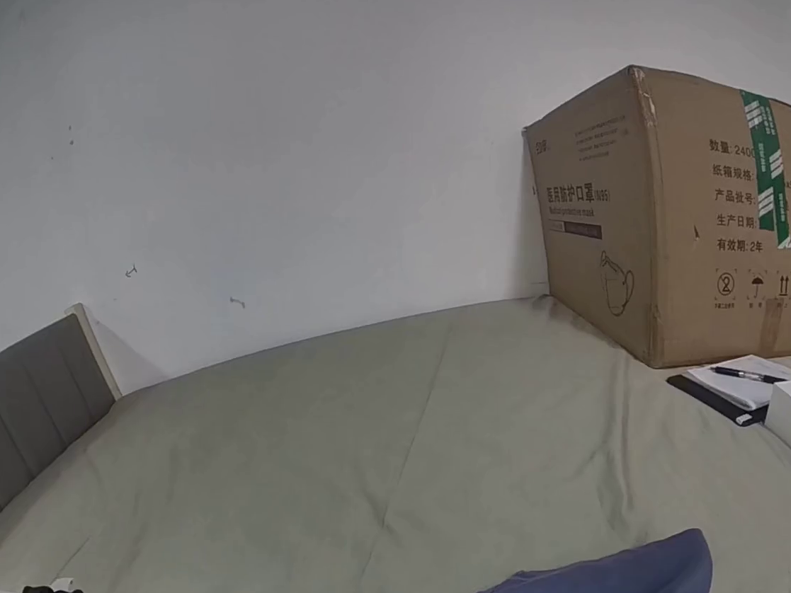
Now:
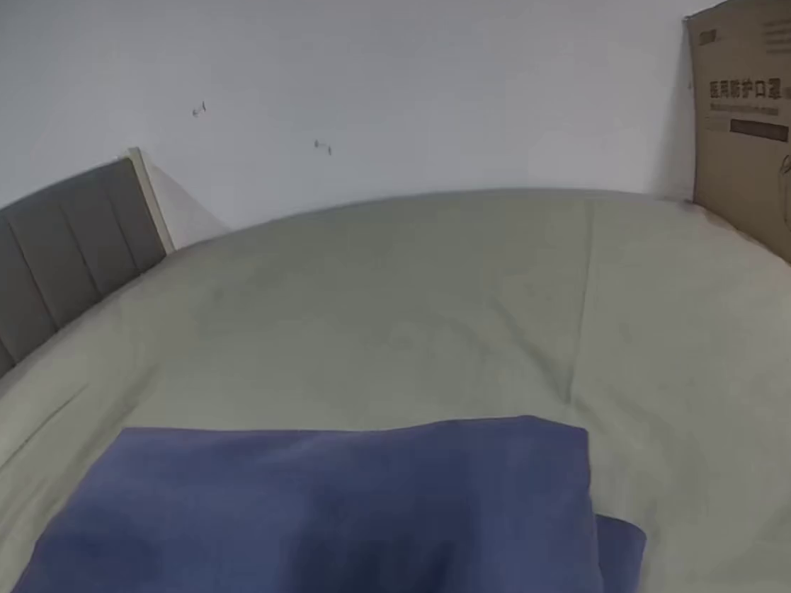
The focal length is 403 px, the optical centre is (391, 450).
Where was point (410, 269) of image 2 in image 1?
[304, 433]
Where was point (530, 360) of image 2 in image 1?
[366, 501]
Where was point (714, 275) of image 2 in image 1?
[523, 389]
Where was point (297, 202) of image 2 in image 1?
[221, 349]
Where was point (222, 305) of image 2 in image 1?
[179, 468]
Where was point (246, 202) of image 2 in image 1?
[179, 351]
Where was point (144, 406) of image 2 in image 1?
[145, 552]
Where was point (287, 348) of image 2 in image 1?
[230, 507]
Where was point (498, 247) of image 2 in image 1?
[365, 401]
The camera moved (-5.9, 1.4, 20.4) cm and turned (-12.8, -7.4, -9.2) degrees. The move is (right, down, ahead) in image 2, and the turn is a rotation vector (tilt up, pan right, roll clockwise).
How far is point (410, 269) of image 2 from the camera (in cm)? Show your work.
Same point in image 1: (304, 433)
Lens distortion: too large to triangulate
Depth by eye ≈ 40.3 cm
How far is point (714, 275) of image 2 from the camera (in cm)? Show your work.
Same point in image 1: (523, 389)
Lens distortion: too large to triangulate
Depth by eye ≈ 32.1 cm
